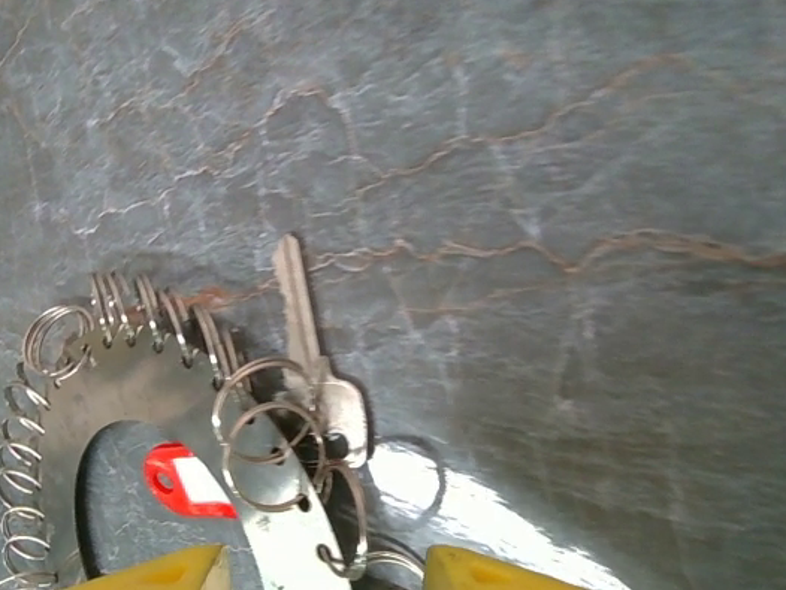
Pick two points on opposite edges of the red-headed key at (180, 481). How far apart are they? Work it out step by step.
Physical size ≈ 2.6 cm
Edge pixels: (150, 449), (213, 517)
Size in pixels = sqrt((213 - 150)^2 + (517 - 449)^2) = 93 px
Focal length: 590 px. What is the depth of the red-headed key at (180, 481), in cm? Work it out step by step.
Depth = focal length * physical size / size in pixels = 590 * 2.6 / 93 = 16.5 cm
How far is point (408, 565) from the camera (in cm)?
12.4
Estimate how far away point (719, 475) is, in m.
0.090
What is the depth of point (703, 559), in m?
0.092
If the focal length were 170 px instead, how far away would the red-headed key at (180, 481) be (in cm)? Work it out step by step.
Depth = focal length * physical size / size in pixels = 170 * 2.6 / 93 = 4.8 cm
